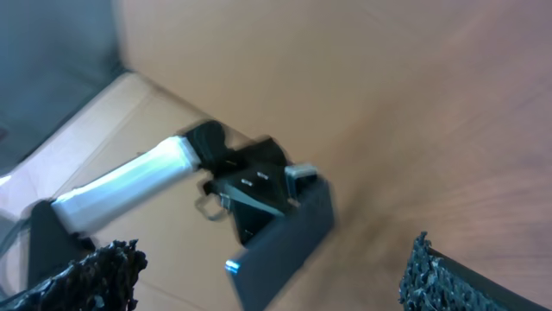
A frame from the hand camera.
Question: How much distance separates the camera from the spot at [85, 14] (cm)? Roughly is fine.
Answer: 151 cm

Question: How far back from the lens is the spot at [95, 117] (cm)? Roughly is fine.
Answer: 101 cm

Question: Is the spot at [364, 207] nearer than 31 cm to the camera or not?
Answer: no

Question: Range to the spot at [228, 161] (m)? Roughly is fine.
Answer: 0.42 m

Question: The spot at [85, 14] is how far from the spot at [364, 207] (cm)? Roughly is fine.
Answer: 179 cm

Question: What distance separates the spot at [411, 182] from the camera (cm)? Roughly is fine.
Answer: 38 cm

